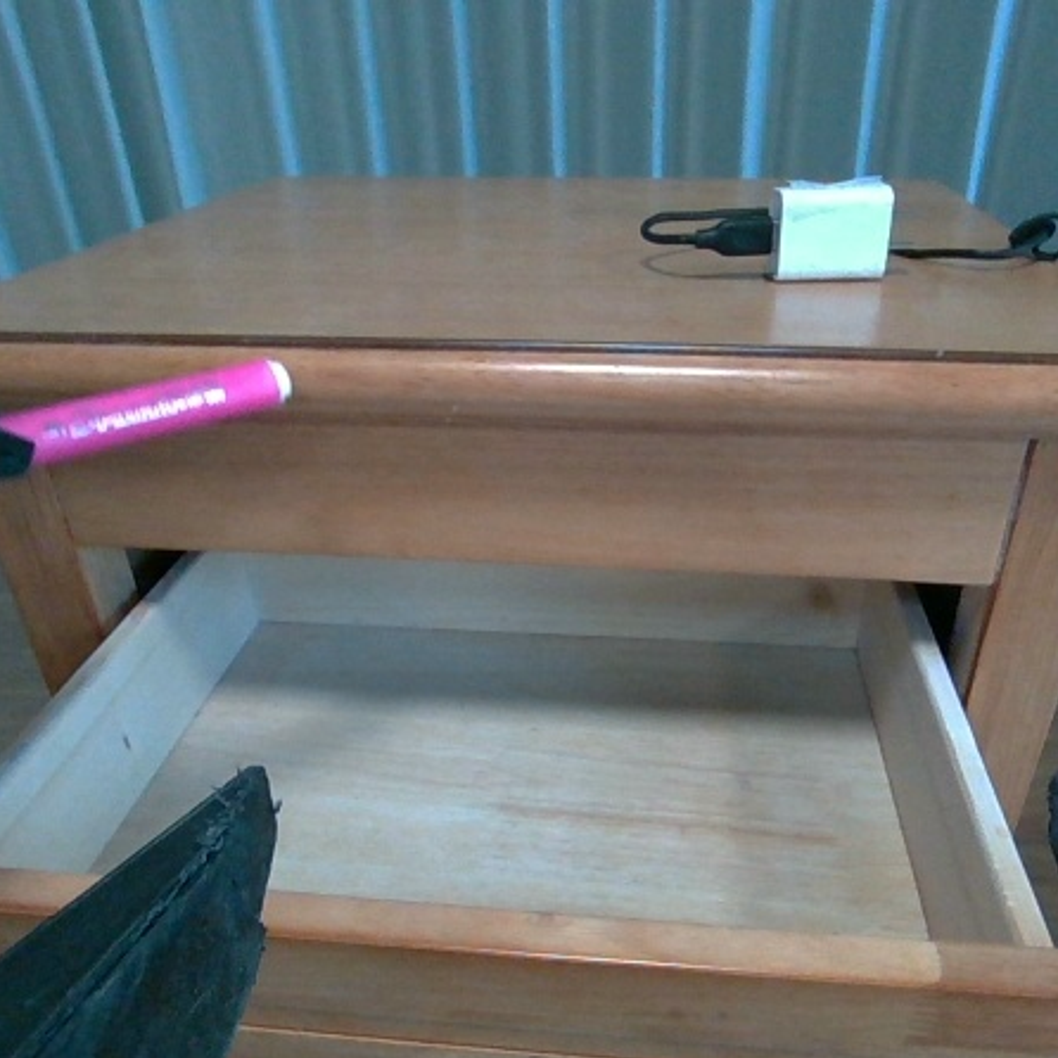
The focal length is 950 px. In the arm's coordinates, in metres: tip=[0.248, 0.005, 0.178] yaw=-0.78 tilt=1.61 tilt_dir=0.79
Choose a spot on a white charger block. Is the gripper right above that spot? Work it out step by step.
White charger block: at (833, 226)
Spot straight below the gripper: below the image
Gap right in the image ≈ 0.097 m
Gap up in the image ≈ 0.325 m
Image right, in the arm's axes = (cos(yaw), sin(yaw)) = (cos(-0.78), sin(-0.78)) = (0.711, -0.703)
Image up, in the arm's axes = (-sin(yaw), cos(yaw)) = (0.703, 0.711)
Move = gap right * image right + gap up * image up = 0.097 * (0.711, -0.703) + 0.325 * (0.703, 0.711) = (0.297, 0.163) m
New position = tip + move = (0.248, 0.005) + (0.297, 0.163) = (0.545, 0.168) m
Distance to move = sqrt(0.297^2 + 0.163^2) = 0.339 m
Lined up (within 0.02 m)? 0.339 >= 0.02, so no
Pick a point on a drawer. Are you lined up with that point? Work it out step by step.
Drawer: at (658, 836)
Spot straight below the gripper: below the image
Gap right in the image ≈ 0.022 m
Gap up in the image ≈ 0.223 m
Image right, in the arm's axes = (cos(yaw), sin(yaw)) = (cos(-0.78), sin(-0.78)) = (0.711, -0.703)
Image up, in the arm's axes = (-sin(yaw), cos(yaw)) = (0.703, 0.711)
Move = gap right * image right + gap up * image up = 0.022 * (0.711, -0.703) + 0.223 * (0.703, 0.711) = (0.172, 0.143) m
New position = tip + move = (0.248, 0.005) + (0.172, 0.143) = (0.420, 0.148) m
Distance to move = sqrt(0.172^2 + 0.143^2) = 0.224 m
Lined up (within 0.02 m)? 0.224 >= 0.02, so no
